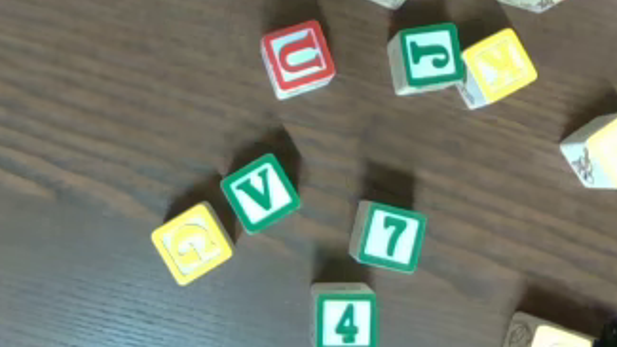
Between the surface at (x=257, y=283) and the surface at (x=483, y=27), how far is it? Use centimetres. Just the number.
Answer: 18.9
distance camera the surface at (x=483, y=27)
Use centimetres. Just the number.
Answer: 34.5
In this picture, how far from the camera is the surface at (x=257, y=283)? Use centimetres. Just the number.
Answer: 33.4
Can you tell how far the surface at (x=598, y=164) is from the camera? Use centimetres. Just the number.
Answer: 32.0
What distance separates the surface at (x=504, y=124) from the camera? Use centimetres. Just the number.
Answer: 34.5
